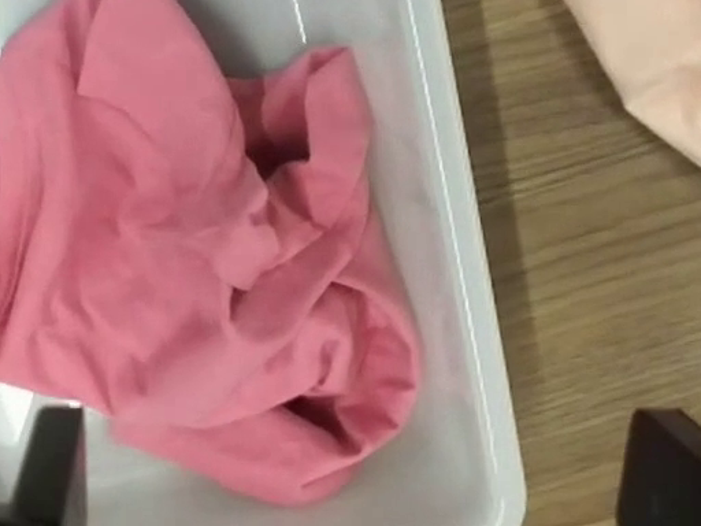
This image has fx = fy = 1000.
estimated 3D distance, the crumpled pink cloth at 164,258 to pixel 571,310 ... 8.1 inches
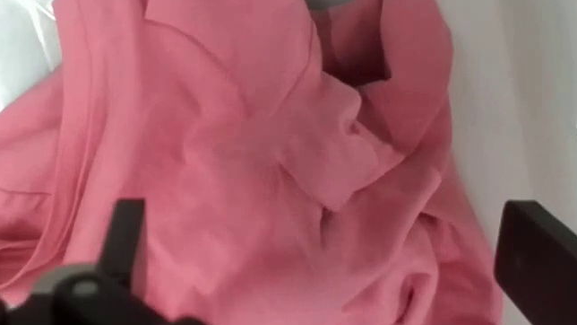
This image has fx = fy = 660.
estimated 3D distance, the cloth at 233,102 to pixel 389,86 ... 2.4 inches
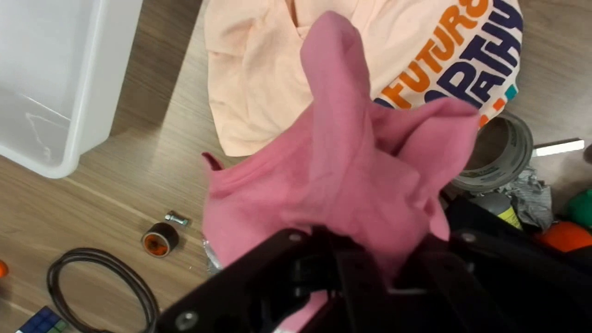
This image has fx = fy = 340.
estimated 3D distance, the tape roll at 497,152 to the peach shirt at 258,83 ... 11.5 inches
